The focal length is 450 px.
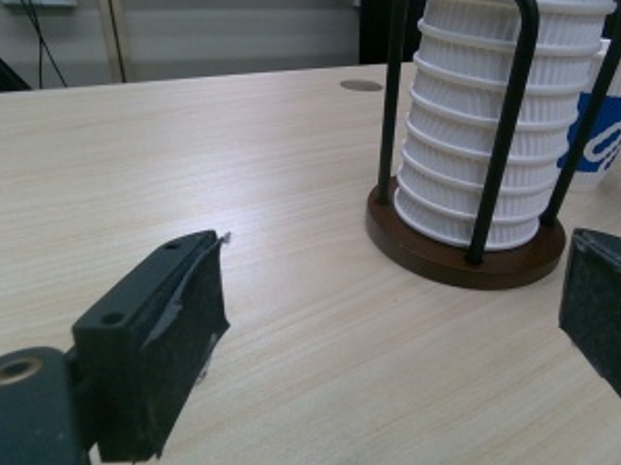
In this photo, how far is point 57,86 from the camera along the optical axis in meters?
1.413

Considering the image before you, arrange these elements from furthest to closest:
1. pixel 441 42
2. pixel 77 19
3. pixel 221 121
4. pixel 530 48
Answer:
pixel 77 19
pixel 221 121
pixel 441 42
pixel 530 48

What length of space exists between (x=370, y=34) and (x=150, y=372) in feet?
4.854

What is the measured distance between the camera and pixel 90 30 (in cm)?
138.4

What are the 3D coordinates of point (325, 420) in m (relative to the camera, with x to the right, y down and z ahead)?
(0.005, 0.061, 0.147)

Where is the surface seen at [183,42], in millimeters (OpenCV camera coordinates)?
(-418, -634, 1531)

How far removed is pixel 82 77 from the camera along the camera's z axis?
1.433 m

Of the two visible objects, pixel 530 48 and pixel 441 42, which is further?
pixel 441 42

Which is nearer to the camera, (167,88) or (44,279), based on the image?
(44,279)

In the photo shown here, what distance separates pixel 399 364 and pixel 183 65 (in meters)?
1.600

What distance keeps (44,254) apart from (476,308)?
19.9 cm

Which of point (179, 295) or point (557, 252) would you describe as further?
point (557, 252)

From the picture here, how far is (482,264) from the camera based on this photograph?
20.2 centimetres

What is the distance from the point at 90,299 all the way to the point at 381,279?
0.124 metres

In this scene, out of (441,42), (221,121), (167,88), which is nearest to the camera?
(441,42)

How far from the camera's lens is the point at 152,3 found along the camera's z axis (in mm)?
1431

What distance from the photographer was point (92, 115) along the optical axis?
0.378 m

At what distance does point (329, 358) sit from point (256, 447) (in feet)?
0.138

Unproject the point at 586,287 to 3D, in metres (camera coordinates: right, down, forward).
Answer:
(0.056, 0.011, 0.086)

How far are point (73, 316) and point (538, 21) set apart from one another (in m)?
0.204

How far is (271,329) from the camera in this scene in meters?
0.181

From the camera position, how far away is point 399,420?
0.147 m

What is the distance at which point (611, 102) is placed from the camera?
0.253m
